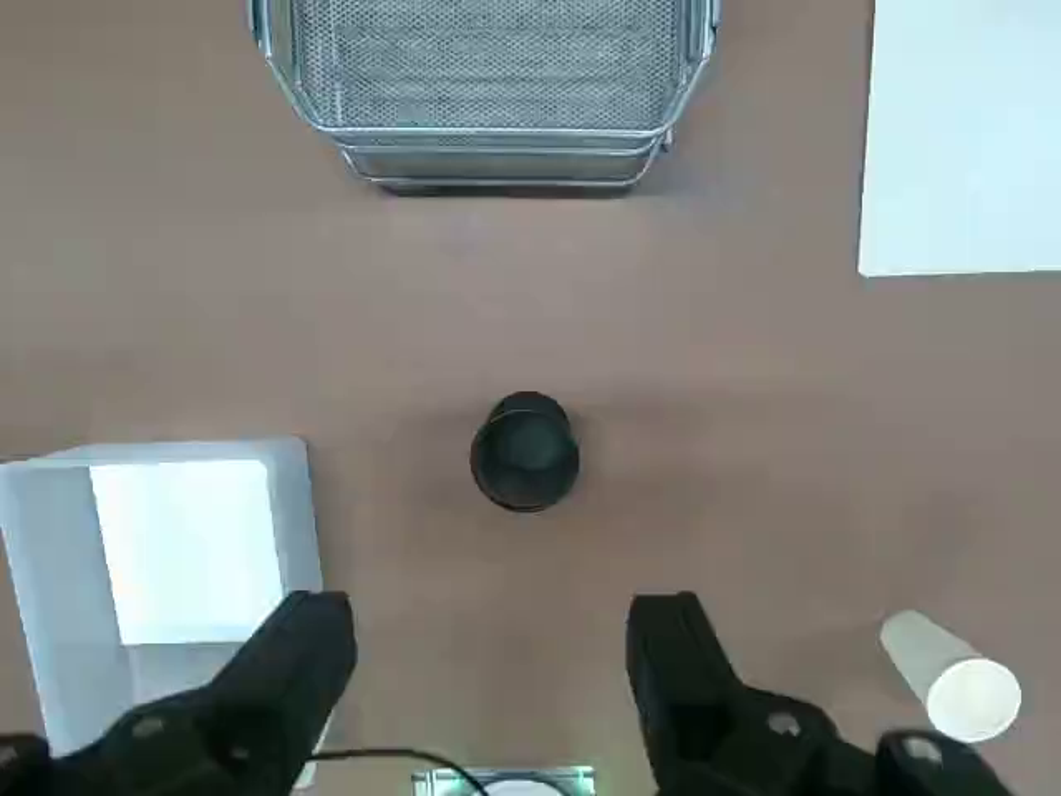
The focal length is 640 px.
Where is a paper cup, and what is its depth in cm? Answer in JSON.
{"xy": [954, 689], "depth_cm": 55.2}
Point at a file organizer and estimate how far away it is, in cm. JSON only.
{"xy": [488, 75], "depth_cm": 55.0}
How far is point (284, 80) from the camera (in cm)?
39.2
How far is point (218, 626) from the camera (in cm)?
66.7
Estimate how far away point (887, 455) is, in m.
0.620
